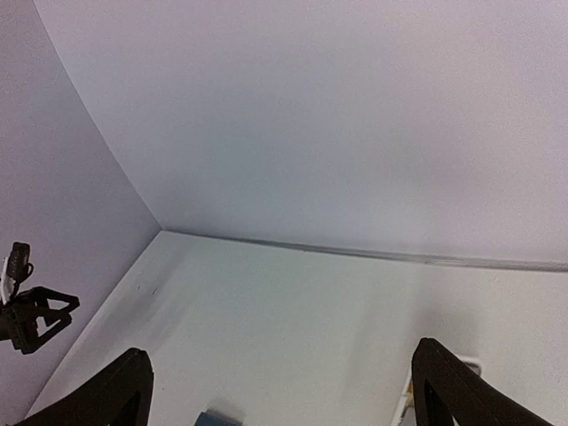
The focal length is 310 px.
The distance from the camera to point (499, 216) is 400 mm.
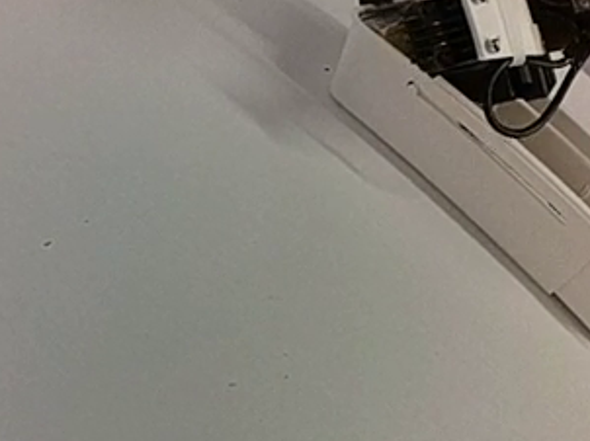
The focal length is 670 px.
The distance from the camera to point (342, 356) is 298 mm.
